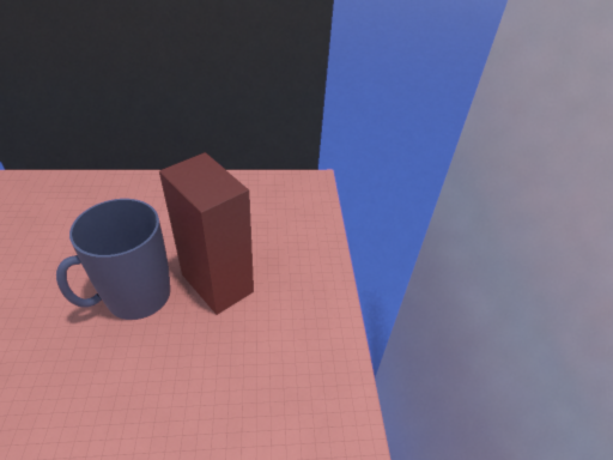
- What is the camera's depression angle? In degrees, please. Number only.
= 44
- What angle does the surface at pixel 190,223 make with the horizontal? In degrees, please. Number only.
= 90
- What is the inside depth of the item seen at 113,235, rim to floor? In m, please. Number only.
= 0.118
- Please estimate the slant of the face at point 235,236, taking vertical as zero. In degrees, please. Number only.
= 0
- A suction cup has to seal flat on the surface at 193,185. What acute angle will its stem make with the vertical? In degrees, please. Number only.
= 0
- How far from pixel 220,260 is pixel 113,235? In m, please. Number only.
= 0.149
